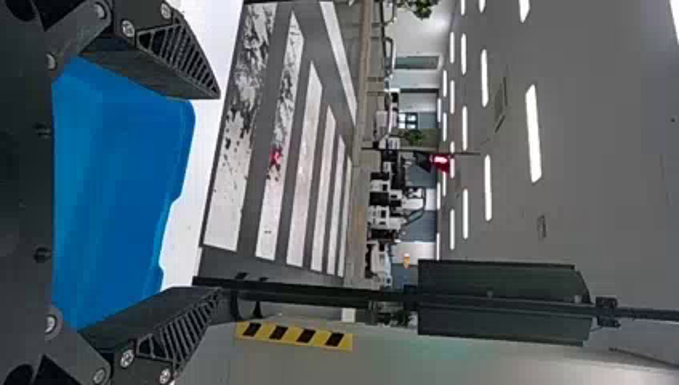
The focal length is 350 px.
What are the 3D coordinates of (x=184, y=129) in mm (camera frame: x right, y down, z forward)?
(-197, -77, 428)

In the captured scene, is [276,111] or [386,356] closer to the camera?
[386,356]

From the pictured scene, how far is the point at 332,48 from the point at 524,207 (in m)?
3.150

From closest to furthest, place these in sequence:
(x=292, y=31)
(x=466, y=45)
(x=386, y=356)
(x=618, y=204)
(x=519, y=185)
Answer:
(x=386, y=356), (x=618, y=204), (x=292, y=31), (x=519, y=185), (x=466, y=45)

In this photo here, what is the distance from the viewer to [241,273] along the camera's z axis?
2.430 meters

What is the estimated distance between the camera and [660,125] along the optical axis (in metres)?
2.234

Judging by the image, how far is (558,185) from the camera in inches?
133.73

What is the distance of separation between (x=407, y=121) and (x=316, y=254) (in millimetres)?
3919

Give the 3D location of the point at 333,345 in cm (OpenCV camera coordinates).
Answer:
(-6.8, 100.4, 225.4)

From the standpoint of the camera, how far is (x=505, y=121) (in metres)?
4.909

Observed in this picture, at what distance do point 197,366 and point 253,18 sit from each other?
227.3 cm

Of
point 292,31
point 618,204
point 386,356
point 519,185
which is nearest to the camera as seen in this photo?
point 386,356

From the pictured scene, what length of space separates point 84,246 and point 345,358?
2.131m

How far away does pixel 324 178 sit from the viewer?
452.9cm

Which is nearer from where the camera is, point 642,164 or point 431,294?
point 431,294

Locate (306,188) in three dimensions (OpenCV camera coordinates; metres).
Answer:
(-0.413, -0.030, 3.829)

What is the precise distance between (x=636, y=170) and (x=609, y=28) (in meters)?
1.296

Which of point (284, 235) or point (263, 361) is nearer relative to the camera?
point (263, 361)

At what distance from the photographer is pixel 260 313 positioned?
8.776 feet

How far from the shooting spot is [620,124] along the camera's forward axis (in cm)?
259.9

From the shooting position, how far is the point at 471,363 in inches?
82.81

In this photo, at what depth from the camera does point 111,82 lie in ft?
1.219

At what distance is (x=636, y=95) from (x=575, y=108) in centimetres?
74.6
